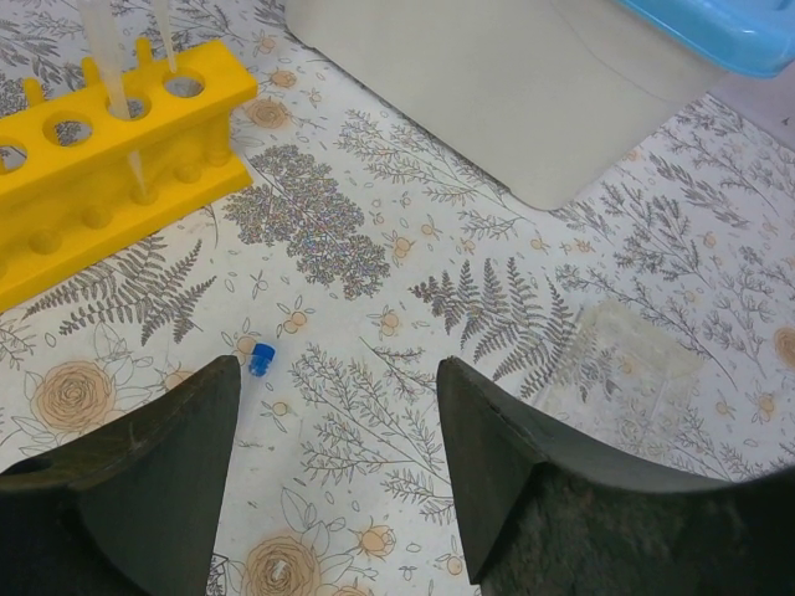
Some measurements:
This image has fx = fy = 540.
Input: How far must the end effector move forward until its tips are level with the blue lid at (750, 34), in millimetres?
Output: 176 mm.
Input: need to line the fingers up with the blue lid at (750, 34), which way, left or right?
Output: Right.
